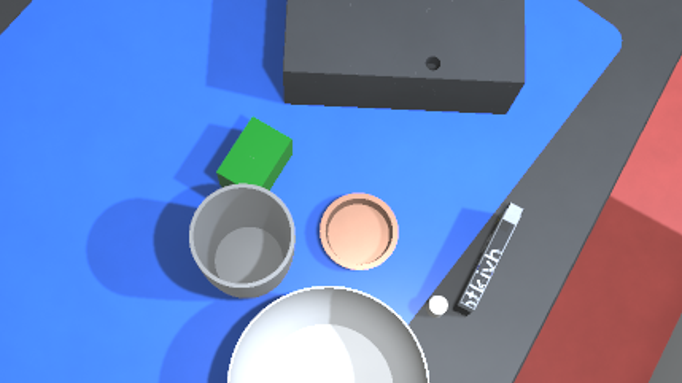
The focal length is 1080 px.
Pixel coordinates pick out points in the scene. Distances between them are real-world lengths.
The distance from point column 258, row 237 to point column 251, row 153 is 2.9 inches.
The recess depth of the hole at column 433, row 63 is 0.6 inches.
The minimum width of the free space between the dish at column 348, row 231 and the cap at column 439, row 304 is 1.8 inches.
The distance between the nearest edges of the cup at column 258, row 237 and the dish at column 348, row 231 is 1.1 inches.
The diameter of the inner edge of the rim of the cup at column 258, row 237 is 2.8 inches.
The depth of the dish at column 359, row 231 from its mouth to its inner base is 0.5 inches.
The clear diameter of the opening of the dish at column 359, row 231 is 2.1 inches.
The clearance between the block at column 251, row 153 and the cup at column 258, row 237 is 0.3 inches.
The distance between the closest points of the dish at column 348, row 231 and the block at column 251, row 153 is 1.9 inches.
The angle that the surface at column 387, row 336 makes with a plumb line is 24°.
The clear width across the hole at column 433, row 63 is 0.5 inches.
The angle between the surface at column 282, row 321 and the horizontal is 67°.
